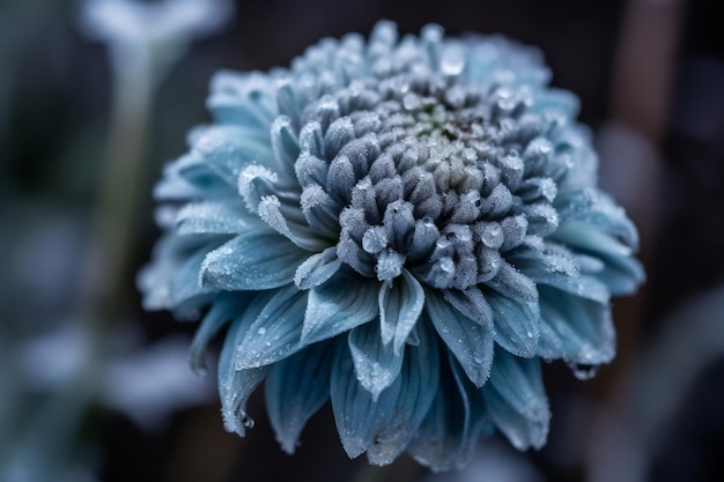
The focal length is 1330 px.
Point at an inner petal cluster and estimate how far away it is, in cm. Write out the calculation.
Pixel: (428, 177)
Edge pixels: (296, 168), (555, 186)
Size in the image = √((555 - 296)² + (186 - 168)²) = 260 px
Actual size ≈ 3.5 cm
Distance from the camera = focal length · actual size / size in the image = 1330 · 3.5 / 260 = 17.9 cm
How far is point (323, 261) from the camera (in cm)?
17.6
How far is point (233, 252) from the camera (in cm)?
17.7
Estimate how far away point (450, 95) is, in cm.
19.5
